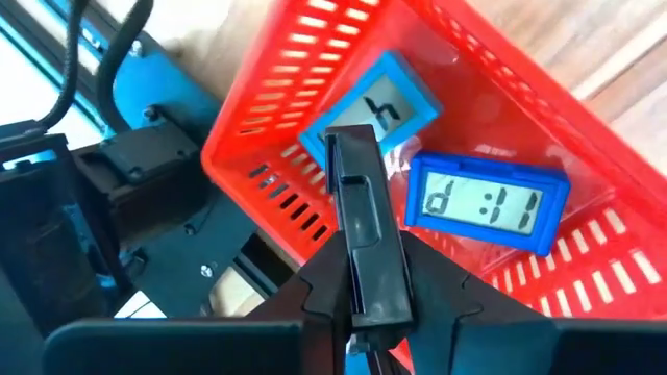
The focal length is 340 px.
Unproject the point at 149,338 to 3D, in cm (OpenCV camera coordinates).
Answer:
(-1.9, 1.5, 3.5)

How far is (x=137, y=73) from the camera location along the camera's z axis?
0.195 m

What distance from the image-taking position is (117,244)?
6.50 inches

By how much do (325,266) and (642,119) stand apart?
132 millimetres

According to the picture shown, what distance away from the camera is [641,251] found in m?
0.111

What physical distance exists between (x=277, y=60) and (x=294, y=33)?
12mm

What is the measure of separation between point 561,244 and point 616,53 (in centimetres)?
7.6

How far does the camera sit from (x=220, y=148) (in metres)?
0.148

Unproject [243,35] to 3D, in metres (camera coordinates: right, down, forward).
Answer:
(-0.050, -0.084, 0.182)

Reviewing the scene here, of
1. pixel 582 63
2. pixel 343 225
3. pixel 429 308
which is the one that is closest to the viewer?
pixel 429 308

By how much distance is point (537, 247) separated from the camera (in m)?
0.144

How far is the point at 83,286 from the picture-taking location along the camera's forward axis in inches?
5.13

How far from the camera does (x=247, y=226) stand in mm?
209

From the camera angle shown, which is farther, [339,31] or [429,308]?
[339,31]

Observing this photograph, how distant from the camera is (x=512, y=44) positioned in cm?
8.7

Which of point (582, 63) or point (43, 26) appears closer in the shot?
point (582, 63)

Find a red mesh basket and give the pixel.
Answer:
[521,94]

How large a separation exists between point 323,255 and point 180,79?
5.98 inches
